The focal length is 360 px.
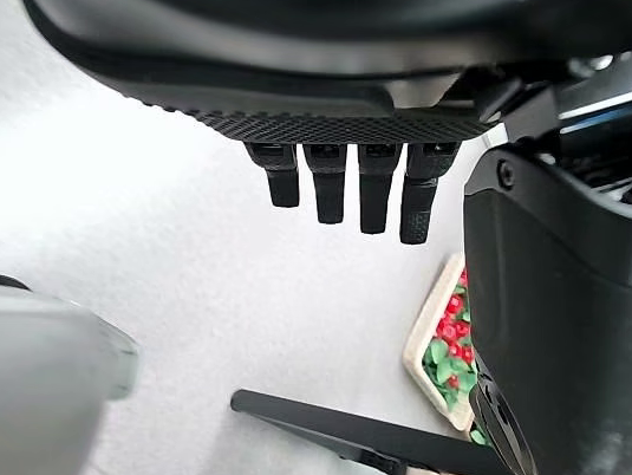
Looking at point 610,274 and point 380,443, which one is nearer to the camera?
point 610,274

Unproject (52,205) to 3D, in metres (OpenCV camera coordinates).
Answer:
(-0.290, -0.035, 0.425)

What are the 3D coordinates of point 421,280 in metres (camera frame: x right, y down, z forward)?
(0.293, 0.119, 0.973)

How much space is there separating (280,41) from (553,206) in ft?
0.188

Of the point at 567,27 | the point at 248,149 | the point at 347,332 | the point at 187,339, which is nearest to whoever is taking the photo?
the point at 567,27

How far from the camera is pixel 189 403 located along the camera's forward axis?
1.601 feet

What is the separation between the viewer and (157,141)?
0.515m

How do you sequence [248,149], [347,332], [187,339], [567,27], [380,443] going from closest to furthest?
[567,27] → [248,149] → [380,443] → [187,339] → [347,332]

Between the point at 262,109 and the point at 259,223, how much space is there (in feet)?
1.798

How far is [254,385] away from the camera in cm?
56.0

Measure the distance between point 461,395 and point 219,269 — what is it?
74.6 cm

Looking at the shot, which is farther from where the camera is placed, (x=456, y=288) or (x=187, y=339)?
(x=456, y=288)

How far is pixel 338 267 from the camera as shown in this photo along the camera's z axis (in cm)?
73.5

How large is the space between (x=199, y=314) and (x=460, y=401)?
751 mm

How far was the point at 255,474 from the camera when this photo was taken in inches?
21.08

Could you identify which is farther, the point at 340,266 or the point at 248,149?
the point at 340,266

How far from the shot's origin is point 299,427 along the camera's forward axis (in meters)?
0.439

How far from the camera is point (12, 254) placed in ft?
1.290

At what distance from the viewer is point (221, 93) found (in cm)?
6.6

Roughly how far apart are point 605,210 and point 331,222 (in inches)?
4.50

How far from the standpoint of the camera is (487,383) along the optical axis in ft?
0.357

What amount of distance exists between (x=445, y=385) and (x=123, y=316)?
77.4 centimetres

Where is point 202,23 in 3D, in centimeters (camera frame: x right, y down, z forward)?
(-1.6, -3.0, 5.4)
